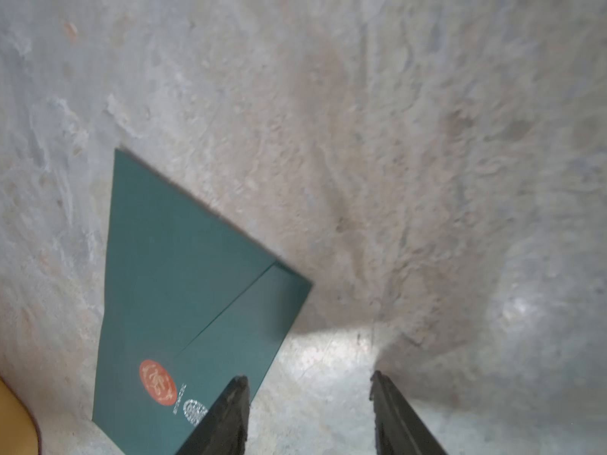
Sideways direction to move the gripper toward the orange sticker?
Left
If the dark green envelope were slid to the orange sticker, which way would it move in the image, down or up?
Down
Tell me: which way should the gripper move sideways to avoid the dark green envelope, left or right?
Right
